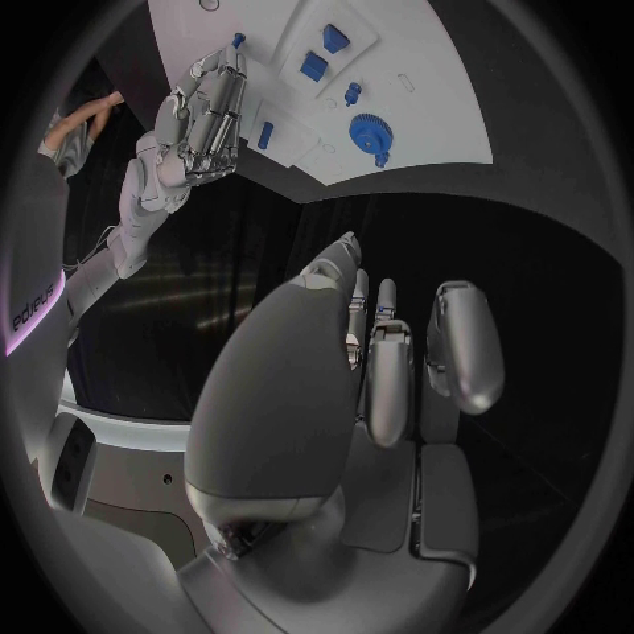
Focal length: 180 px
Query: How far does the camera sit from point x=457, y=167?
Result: 6.5 in.
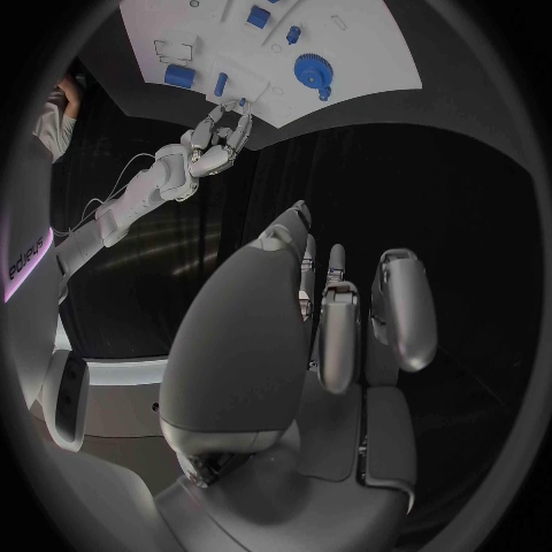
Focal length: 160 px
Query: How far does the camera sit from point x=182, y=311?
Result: 44.6 in.
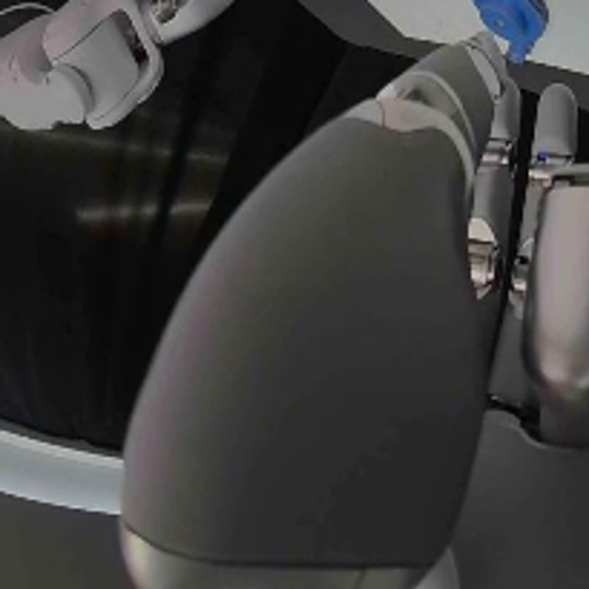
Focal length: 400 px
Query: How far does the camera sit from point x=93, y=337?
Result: 50.4 in.
